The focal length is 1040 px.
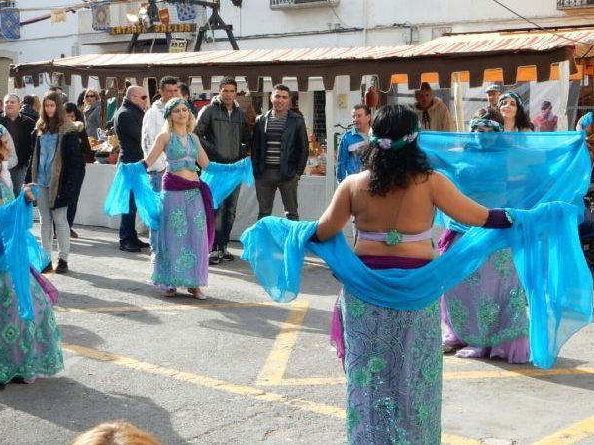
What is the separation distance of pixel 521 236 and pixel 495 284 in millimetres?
2285

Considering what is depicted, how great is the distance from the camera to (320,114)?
26934mm

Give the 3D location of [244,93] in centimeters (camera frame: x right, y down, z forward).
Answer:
(-97, -236, 1904)

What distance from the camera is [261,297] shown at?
9877mm

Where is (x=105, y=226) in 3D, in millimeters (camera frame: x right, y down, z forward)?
(-2832, 66, 15410)

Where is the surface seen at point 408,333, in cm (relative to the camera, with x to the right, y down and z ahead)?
(49, 49, 457)

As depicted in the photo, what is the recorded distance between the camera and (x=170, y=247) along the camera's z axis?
957 centimetres

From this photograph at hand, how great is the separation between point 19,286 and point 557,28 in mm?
10808

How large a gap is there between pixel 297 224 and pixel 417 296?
762mm

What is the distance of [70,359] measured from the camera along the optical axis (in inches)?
289

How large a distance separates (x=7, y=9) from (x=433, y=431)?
31.2 m

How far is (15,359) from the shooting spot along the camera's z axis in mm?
6551

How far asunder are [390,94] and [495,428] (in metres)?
10.9

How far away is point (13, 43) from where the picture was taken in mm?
36129

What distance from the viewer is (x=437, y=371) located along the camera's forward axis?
15.2ft

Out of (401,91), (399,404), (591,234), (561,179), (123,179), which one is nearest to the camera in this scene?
(399,404)

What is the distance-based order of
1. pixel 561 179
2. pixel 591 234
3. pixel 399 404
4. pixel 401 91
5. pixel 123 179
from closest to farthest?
1. pixel 399 404
2. pixel 561 179
3. pixel 123 179
4. pixel 591 234
5. pixel 401 91

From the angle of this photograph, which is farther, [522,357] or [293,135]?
[293,135]

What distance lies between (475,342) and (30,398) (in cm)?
305

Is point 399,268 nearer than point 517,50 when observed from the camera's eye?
Yes

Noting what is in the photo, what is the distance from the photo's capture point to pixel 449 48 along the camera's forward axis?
12191mm

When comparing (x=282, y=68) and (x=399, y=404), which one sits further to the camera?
(x=282, y=68)

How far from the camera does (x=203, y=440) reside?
548 cm
